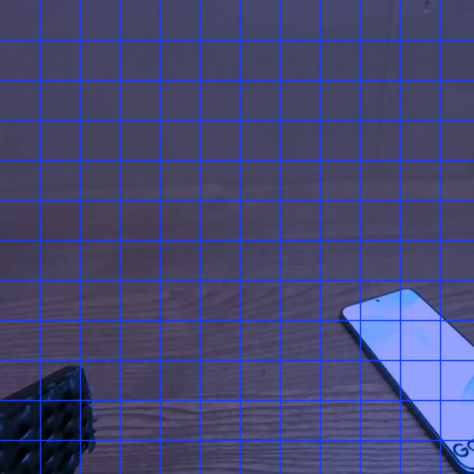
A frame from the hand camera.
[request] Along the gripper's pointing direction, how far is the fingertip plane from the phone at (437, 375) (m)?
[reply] In the pointing direction, the distance still to close between the jaws and the phone at (437, 375) is 0.157 metres.
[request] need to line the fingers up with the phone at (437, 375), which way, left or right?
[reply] The side of the gripper that the phone at (437, 375) is on is the right.
